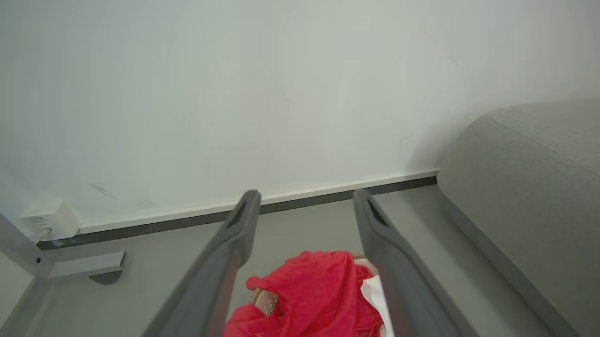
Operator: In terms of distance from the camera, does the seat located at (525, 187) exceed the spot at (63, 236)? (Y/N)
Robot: N
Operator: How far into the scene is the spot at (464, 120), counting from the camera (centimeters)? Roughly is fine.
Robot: Estimated at 69 centimeters.
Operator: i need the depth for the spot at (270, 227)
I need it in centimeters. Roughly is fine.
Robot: Looks like 69 centimeters.
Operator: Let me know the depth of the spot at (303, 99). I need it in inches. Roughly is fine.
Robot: Maybe 21 inches.
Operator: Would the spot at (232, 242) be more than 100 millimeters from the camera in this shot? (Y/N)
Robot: N
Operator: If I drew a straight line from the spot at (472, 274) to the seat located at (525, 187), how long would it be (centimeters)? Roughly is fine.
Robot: Looks like 26 centimeters.
